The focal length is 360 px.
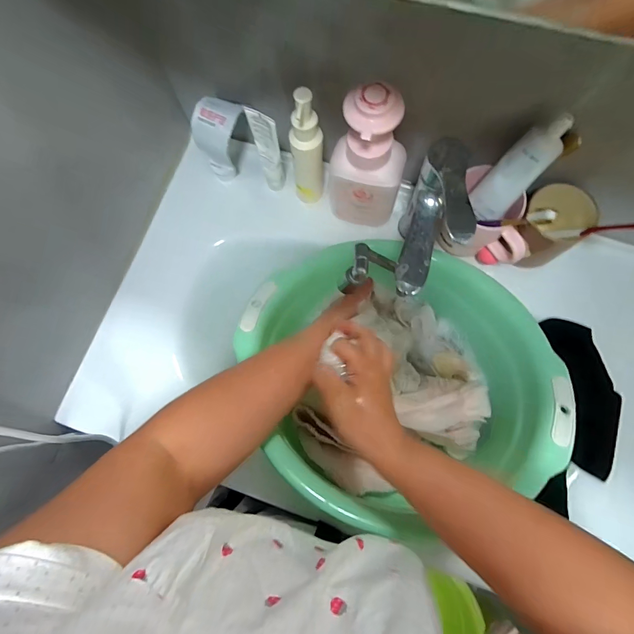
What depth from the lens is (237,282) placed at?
0.565 meters

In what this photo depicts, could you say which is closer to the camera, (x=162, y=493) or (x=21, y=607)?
(x=21, y=607)

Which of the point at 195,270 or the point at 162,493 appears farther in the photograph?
the point at 195,270

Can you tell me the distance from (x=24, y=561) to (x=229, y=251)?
0.454 meters

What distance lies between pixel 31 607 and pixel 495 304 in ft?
1.673

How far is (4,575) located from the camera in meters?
0.155

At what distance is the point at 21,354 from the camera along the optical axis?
0.499 metres

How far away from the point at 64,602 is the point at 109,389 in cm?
39.2

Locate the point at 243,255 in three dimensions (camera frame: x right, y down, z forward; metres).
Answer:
(-0.116, -0.097, 0.563)

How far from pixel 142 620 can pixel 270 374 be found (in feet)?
0.631

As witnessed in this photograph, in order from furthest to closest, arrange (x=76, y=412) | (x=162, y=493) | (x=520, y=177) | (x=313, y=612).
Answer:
(x=76, y=412) > (x=520, y=177) > (x=162, y=493) > (x=313, y=612)

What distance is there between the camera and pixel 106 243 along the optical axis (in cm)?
57.6

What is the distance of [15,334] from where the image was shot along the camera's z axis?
487 millimetres

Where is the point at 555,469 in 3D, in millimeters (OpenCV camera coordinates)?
(240, 153, 359)

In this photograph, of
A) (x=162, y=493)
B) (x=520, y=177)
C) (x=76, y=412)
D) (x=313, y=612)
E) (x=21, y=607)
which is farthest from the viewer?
(x=76, y=412)

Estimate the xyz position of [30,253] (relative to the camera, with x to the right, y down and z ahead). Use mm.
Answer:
(-388, -86, 482)

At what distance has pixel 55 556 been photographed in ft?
0.553

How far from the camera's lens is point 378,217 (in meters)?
0.507

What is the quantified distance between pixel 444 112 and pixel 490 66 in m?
0.064

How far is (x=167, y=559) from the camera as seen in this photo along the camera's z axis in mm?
183

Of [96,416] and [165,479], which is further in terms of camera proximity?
[96,416]

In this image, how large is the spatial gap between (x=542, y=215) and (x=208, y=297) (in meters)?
0.449

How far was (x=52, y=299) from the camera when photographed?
52.8cm
